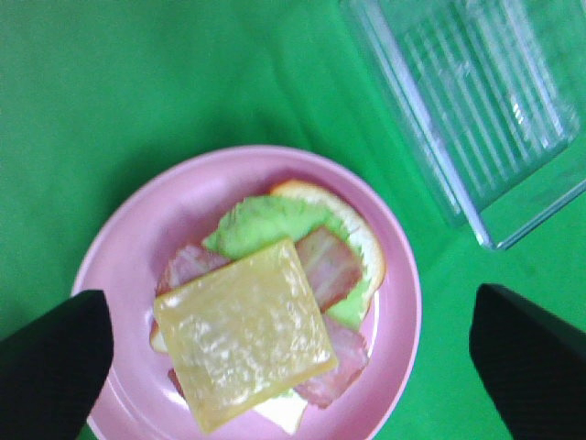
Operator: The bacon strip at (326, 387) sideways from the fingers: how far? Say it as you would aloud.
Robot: one inch right
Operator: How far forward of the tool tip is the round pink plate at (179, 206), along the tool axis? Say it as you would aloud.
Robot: six inches
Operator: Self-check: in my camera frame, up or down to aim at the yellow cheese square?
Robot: down
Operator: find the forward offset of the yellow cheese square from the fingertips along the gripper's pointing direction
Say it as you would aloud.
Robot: five inches
